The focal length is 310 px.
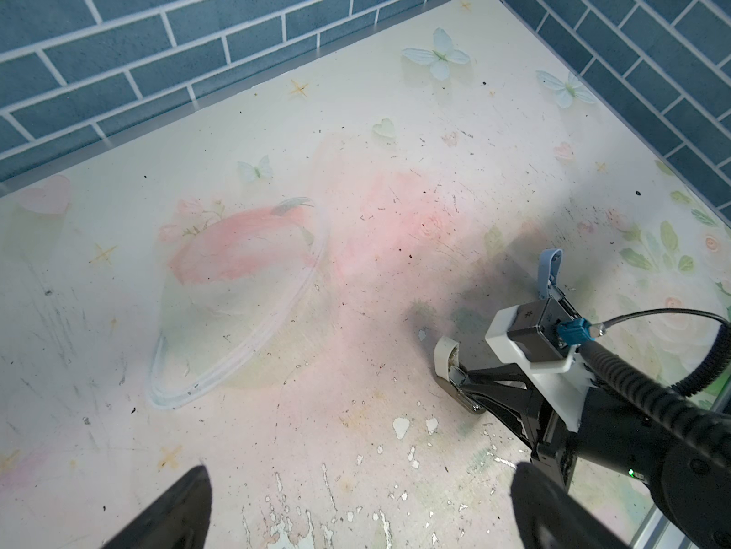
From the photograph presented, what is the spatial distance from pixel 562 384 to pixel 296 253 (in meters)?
0.293

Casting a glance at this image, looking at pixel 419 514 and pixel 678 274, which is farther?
pixel 678 274

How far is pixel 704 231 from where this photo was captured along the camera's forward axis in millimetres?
509

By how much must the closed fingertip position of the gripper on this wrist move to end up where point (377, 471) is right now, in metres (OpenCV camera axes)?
(0.015, 0.133, 0.216)

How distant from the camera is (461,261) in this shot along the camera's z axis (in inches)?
16.26

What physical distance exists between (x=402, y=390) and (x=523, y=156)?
1.278ft

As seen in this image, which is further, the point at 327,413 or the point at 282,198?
the point at 282,198

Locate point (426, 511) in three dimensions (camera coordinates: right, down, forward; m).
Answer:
(0.063, 0.227, 0.301)

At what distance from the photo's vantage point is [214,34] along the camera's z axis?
1.361 feet

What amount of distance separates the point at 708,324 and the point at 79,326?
0.800 meters

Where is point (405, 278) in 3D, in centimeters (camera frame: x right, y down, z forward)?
(4.9, 0.8, 39.0)

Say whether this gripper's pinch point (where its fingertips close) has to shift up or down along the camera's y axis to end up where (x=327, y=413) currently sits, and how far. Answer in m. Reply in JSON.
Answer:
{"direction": "down", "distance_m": 0.081}

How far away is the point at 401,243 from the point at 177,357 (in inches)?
11.27

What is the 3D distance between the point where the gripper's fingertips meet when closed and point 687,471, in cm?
19.3

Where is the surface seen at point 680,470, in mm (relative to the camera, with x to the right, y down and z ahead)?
(172, 100, 164)

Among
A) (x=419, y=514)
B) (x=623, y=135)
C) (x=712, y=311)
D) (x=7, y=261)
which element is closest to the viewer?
(x=419, y=514)

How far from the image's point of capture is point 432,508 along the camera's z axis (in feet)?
0.992

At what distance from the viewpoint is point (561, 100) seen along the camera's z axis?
0.561 m

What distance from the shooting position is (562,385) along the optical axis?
8.58 inches

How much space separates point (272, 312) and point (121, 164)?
0.846 feet

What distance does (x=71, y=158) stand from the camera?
15.17 inches

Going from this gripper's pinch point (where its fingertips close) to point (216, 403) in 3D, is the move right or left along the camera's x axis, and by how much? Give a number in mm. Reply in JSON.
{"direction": "left", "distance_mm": 150}

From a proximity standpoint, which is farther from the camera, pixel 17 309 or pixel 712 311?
pixel 712 311

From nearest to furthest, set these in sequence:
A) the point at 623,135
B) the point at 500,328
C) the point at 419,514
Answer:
the point at 500,328 → the point at 419,514 → the point at 623,135

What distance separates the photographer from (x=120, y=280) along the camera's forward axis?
1.090 feet

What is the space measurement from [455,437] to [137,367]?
344 millimetres

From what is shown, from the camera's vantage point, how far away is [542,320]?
199 mm
